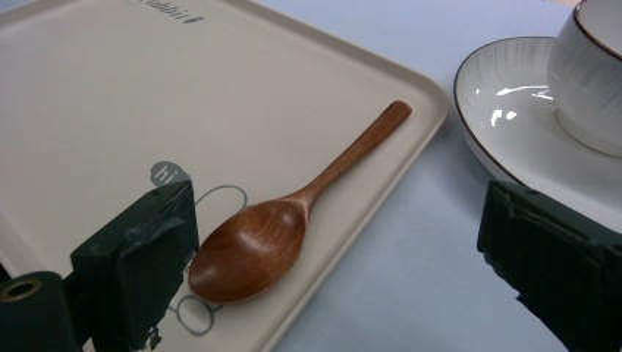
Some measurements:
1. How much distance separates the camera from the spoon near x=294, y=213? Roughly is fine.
172 mm
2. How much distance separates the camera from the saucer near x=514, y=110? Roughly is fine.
236 mm
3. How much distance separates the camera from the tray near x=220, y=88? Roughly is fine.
251 mm
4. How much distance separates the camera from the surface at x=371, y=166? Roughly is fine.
208 mm
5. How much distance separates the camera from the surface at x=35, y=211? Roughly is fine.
184 mm
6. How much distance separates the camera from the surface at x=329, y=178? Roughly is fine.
191 mm
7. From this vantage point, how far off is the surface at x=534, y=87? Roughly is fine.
248 mm
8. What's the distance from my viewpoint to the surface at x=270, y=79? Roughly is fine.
258 mm
